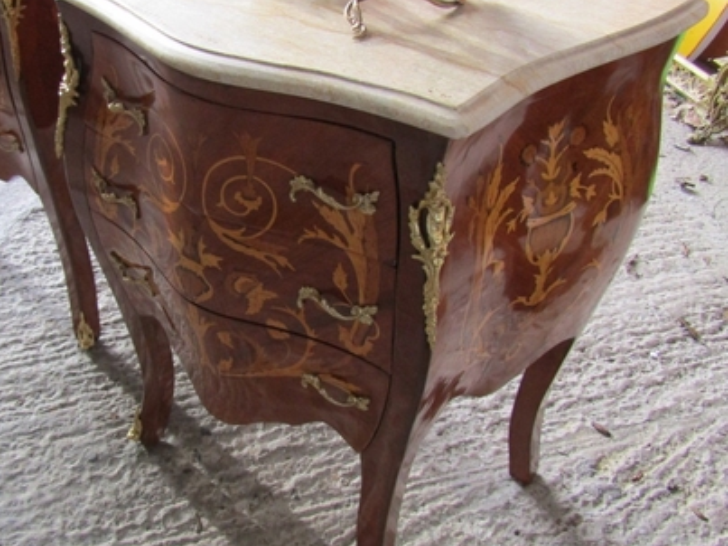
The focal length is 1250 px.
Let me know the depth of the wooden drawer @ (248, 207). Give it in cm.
138.3
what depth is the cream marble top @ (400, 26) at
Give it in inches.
54.1
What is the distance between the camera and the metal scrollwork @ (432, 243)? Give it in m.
1.278
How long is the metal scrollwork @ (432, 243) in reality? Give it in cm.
18.7
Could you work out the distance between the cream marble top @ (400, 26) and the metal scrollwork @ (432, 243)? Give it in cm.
25.8
